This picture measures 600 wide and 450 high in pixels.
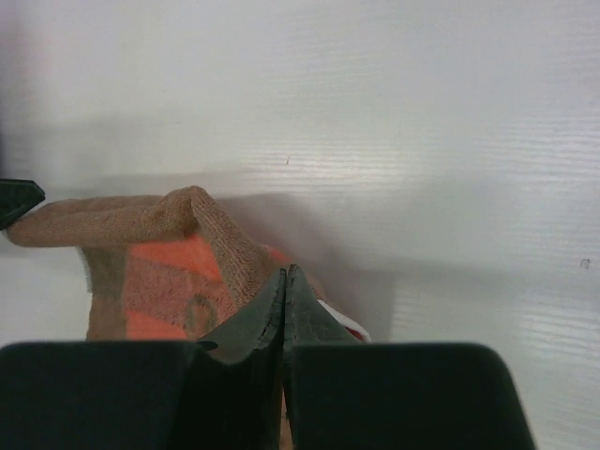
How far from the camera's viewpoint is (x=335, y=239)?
8.72 inches

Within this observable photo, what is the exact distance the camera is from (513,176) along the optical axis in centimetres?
17.9

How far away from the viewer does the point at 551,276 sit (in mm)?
176

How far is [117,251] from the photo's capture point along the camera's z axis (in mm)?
282

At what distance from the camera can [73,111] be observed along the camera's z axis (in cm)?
31.1

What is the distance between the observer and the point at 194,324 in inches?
9.73

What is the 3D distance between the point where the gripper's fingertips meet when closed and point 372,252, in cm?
7.8

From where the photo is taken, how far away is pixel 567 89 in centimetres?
16.7

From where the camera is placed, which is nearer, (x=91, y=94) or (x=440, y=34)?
(x=440, y=34)

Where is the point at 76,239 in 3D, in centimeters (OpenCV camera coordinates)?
(-14.5, 0.8, 23.7)

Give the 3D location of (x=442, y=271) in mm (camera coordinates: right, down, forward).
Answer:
(75, 23, 197)

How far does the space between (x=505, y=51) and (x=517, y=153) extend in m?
0.049

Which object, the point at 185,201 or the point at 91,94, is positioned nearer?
the point at 185,201

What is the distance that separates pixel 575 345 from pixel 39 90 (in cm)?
43.3

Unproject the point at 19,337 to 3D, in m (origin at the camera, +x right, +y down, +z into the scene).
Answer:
(-0.290, 0.113, 0.375)

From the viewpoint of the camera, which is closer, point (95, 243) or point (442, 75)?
point (442, 75)

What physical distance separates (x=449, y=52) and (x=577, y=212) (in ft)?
0.323

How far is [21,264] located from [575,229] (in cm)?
45.2

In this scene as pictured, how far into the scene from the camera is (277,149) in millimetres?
232

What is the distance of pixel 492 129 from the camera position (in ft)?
0.594

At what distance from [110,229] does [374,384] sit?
23.1 cm

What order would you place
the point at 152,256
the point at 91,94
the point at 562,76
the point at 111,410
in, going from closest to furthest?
1. the point at 111,410
2. the point at 562,76
3. the point at 152,256
4. the point at 91,94

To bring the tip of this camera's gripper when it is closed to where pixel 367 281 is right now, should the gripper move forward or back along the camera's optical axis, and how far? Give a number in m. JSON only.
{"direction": "forward", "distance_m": 0.066}

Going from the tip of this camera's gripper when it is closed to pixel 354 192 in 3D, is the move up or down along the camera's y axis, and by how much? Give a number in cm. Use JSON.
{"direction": "up", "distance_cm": 3.9}

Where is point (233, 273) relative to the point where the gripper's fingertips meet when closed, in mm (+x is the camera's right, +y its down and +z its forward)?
(-27, 2, 26)

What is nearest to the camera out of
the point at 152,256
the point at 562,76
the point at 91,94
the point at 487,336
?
the point at 562,76

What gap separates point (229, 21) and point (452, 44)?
0.140 m
